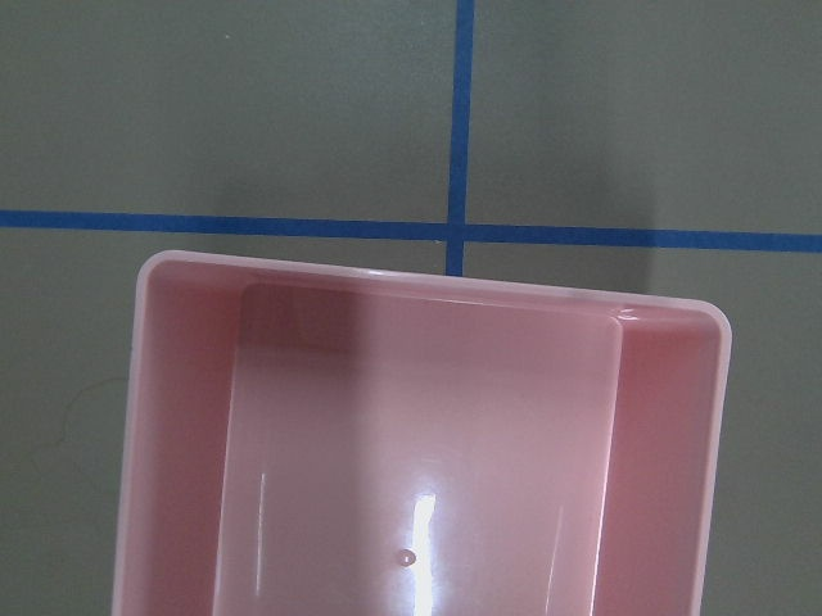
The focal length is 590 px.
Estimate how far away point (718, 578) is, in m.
0.344
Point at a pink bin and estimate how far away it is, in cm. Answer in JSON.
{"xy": [357, 442], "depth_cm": 34.4}
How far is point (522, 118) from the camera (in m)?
0.339
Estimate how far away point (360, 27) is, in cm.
34.1
